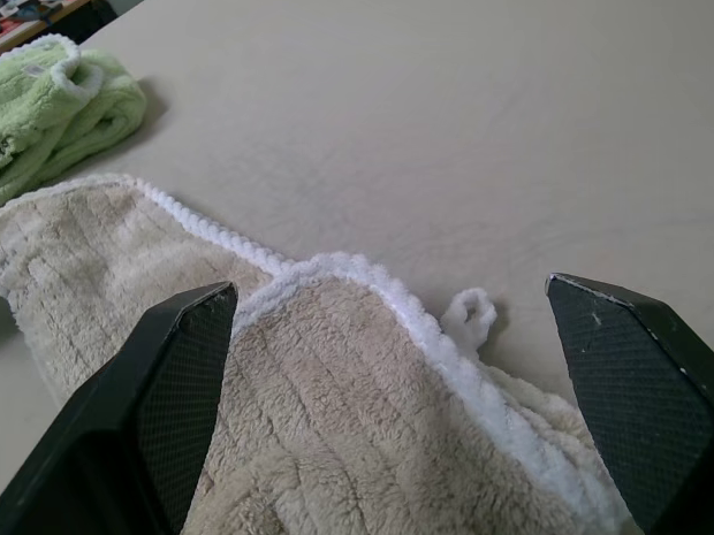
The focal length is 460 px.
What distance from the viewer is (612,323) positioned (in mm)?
78

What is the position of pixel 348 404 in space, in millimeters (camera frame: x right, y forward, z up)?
(-2, 128, -39)

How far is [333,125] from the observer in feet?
0.993

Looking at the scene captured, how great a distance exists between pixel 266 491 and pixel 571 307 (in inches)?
3.39

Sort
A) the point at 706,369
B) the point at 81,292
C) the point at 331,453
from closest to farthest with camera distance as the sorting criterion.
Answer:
1. the point at 706,369
2. the point at 331,453
3. the point at 81,292

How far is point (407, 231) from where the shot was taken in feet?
0.707

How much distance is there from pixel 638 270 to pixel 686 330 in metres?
0.114

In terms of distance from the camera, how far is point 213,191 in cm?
29.1

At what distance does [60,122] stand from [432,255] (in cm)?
31.1

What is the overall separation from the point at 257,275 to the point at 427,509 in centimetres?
12.6

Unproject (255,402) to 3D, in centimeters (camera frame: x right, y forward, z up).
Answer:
(-3.1, 13.5, -4.0)

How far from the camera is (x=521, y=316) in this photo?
16.5 cm

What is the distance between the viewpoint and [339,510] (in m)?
0.108

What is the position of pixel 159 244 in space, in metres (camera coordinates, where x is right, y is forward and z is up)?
(-0.103, 0.233, 0.012)

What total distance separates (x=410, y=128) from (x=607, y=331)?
0.711ft

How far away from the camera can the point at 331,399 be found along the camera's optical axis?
0.130 meters

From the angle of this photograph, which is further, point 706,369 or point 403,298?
point 403,298

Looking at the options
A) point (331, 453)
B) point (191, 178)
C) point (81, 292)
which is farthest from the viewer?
point (191, 178)

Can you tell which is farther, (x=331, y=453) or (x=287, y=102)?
(x=287, y=102)

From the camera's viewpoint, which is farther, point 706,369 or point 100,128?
point 100,128

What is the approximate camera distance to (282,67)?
0.392 metres

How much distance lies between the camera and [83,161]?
375 millimetres

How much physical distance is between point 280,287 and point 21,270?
155 mm
